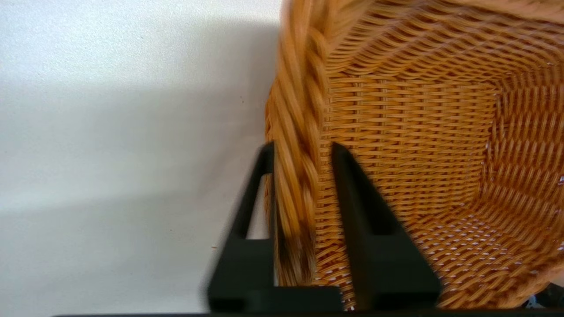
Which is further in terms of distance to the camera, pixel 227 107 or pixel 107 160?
pixel 227 107

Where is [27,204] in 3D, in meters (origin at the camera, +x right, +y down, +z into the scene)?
(-0.110, 0.018, 0.120)

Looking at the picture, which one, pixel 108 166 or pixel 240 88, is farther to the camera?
pixel 240 88

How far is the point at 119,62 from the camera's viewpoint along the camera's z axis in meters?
0.123

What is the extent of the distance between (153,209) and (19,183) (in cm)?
5.4

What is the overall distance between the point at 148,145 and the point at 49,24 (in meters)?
0.058

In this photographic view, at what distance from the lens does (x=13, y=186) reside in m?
0.116

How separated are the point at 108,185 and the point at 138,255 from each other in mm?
41

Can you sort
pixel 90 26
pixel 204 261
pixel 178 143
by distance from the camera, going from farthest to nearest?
pixel 204 261
pixel 178 143
pixel 90 26

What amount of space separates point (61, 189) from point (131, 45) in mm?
71

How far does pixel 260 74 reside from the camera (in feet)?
0.515

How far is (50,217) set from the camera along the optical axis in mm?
125

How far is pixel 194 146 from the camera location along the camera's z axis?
0.149 metres

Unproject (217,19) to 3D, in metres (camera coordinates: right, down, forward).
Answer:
(-0.034, -0.070, 0.138)

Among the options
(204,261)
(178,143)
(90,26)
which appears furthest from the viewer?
(204,261)

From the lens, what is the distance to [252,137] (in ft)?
0.539

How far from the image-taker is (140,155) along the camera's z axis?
136mm

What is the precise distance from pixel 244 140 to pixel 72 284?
0.362ft

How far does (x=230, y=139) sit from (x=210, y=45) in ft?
0.161

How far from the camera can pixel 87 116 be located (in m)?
0.122

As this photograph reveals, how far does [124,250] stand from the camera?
144 mm

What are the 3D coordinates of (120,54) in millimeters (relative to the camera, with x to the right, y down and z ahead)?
(-72, -47, 122)

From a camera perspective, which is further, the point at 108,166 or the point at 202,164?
the point at 202,164
